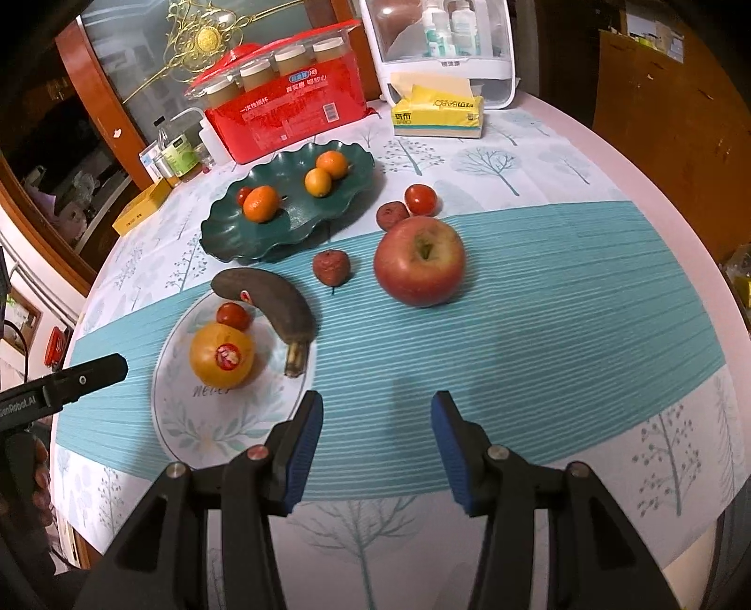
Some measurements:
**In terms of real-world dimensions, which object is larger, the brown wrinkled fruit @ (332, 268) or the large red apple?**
The large red apple

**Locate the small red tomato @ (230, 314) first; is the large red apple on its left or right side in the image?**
Right

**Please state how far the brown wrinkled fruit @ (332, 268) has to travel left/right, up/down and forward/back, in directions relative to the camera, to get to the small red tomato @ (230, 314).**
94 mm left, 37 mm down, 4 mm forward

